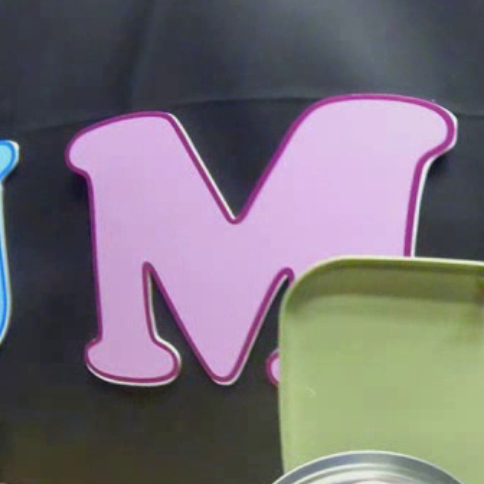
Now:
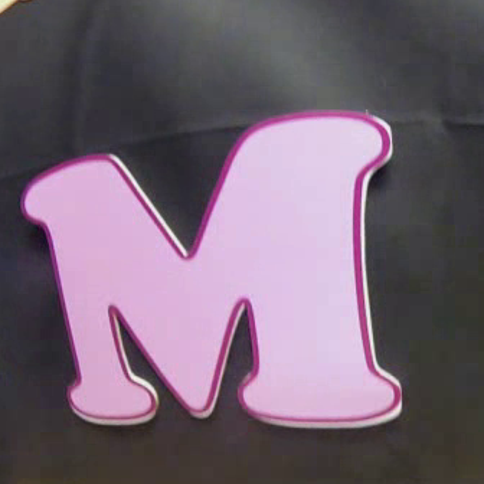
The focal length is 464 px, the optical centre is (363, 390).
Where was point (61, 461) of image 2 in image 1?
[64, 421]
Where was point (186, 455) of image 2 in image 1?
[200, 424]
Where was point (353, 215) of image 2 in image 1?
[410, 197]
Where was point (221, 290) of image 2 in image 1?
[264, 258]
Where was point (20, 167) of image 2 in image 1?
[70, 118]
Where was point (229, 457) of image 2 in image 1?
[245, 430]
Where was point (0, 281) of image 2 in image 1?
[30, 230]
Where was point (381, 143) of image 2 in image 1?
[445, 132]
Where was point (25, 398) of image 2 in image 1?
[37, 352]
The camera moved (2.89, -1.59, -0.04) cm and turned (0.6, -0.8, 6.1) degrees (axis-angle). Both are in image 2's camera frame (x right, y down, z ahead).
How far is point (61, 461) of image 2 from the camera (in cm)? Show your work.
Same point in image 1: (64, 421)
Lens distortion: too large to triangulate
Depth ≈ 50.9 cm
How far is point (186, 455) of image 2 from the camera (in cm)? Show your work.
Same point in image 1: (200, 424)
Lens distortion: too large to triangulate
Depth ≈ 47.2 cm
